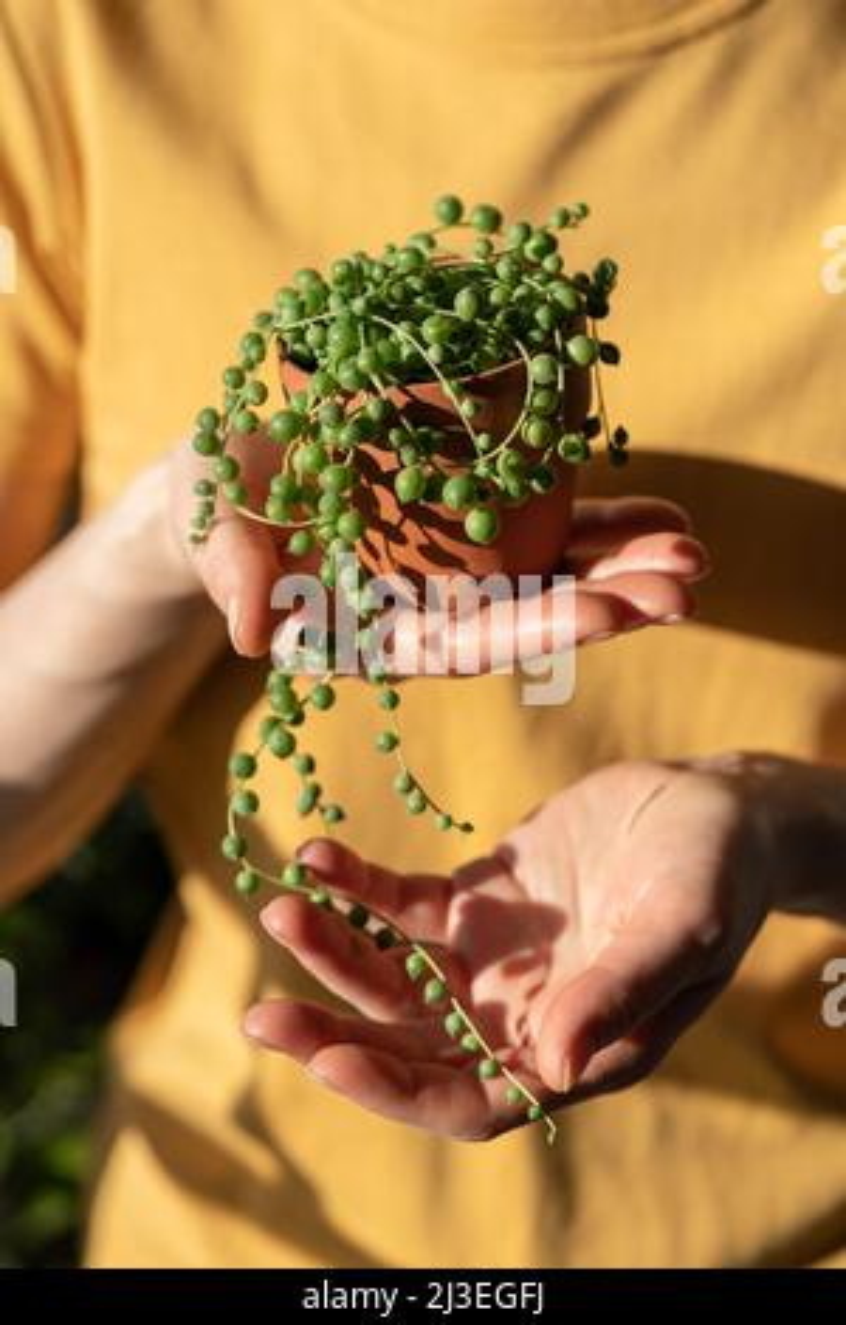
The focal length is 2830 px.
Query: Compared with pixel column 345, row 810, is the terracotta pot at column 441, row 525 closer to the camera? Return a boolean.
Result: true
Query: Which one is farther, camera-wise: pixel column 108, row 387 or the string of pearls plant at column 435, row 466?
Result: pixel column 108, row 387
Query: Tell me how far into the scene pixel column 432, row 624 sits, measured from the camera. Give it in centimetres. No need to be exact. Digits only.
Result: 87
Query: Tell me how far into the scene pixel column 782, row 142 sits, measured from the camera. Give it in centimetres. No need to be exact. Digits only.
Result: 99
